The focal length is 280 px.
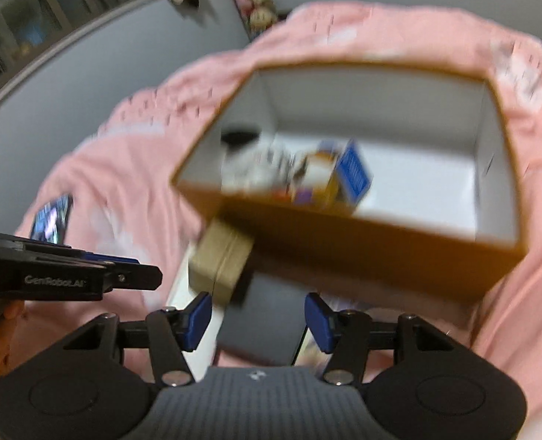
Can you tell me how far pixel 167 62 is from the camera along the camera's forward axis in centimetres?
135.7

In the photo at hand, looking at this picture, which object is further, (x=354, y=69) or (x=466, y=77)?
(x=354, y=69)

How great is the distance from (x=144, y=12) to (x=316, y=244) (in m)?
1.650

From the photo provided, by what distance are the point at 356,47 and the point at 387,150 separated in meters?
0.277

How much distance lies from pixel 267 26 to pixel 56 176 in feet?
6.488

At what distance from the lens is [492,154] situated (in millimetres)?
210

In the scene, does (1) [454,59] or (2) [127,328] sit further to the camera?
(1) [454,59]

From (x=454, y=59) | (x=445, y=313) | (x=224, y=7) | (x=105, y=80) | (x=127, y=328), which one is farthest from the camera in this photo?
(x=224, y=7)

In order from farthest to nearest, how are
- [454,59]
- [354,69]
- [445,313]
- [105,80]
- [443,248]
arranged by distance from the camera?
1. [105,80]
2. [454,59]
3. [354,69]
4. [445,313]
5. [443,248]

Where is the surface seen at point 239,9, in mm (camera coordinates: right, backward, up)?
(-218, -1637, 1598)

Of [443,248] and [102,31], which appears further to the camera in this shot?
[102,31]

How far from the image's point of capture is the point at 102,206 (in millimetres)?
305

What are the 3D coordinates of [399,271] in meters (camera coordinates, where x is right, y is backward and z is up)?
(0.105, -0.205, -0.041)

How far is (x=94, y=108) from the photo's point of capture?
1.079 m

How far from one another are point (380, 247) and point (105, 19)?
1.587 m

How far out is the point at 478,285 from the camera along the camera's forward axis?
0.559 feet

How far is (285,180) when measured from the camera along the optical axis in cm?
29.2

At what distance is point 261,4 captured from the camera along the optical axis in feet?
5.143

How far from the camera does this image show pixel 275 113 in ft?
1.306

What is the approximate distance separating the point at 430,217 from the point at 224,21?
2.024m

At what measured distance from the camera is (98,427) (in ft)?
0.111

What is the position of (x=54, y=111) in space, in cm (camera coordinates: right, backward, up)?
(-98.0, -90.5, 51.9)

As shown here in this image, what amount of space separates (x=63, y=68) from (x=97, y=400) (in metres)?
1.450
